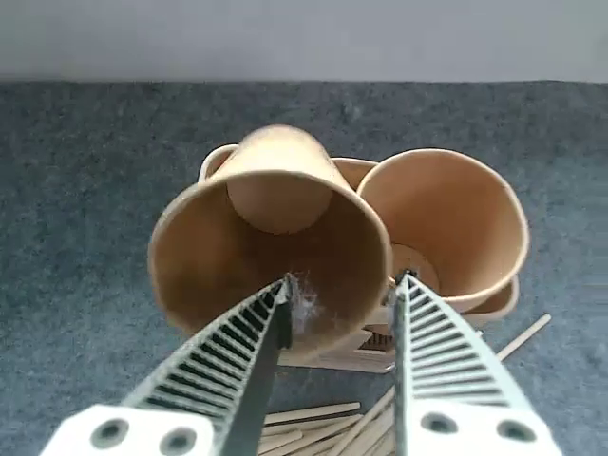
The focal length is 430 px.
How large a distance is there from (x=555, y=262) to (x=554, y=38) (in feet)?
0.77

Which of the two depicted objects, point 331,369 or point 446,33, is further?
point 446,33

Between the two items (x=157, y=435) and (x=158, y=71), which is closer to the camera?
(x=157, y=435)

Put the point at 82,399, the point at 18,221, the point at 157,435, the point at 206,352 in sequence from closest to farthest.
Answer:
1. the point at 157,435
2. the point at 206,352
3. the point at 82,399
4. the point at 18,221

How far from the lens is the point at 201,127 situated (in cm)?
40.8

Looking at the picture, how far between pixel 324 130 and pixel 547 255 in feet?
0.77

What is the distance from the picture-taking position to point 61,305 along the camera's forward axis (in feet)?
1.04

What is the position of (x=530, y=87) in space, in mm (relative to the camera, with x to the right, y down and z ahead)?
(257, -157, 487)

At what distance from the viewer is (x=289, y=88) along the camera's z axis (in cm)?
44.5

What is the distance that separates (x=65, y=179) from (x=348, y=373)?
0.927 feet

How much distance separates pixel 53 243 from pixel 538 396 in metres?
0.39

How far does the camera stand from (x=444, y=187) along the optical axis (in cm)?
20.7

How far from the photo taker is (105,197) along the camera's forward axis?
363mm

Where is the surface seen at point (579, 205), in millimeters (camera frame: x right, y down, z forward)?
(268, -21, 418)

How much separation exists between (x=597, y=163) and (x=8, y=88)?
1.926 feet

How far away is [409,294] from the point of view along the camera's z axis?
0.395ft

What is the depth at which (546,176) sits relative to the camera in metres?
0.43

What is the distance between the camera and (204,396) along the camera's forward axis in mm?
87

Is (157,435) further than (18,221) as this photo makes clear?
No

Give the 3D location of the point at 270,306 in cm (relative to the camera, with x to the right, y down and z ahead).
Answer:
(-1.0, 2.4, 12.7)

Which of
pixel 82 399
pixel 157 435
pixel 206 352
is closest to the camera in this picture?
pixel 157 435

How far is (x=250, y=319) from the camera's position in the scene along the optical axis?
0.12m

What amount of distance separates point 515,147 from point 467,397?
0.42 m
